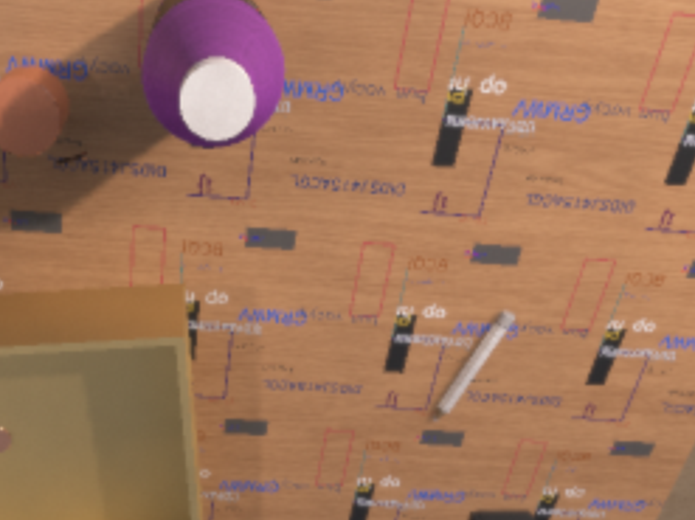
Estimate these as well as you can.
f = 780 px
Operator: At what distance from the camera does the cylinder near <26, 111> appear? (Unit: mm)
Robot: 437 millimetres
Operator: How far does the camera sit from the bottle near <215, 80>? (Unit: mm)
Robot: 315 millimetres
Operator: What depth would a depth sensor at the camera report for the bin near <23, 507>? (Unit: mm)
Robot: 585 millimetres
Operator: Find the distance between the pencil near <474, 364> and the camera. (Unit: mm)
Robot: 595 millimetres
